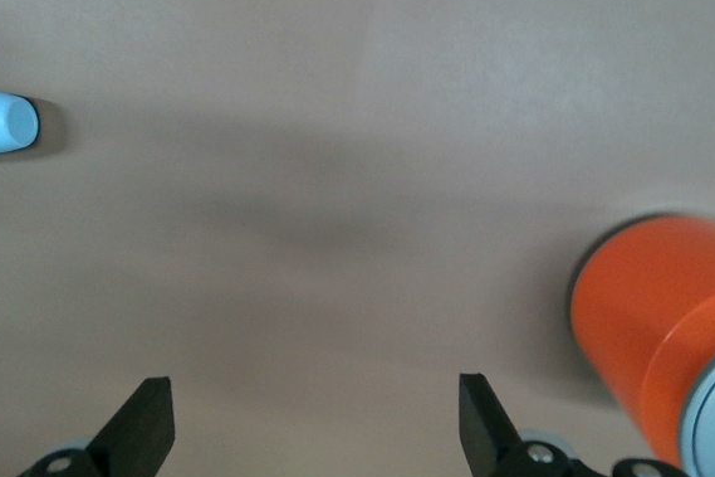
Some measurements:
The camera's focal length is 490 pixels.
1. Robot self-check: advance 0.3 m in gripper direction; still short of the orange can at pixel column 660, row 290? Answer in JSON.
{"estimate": false}
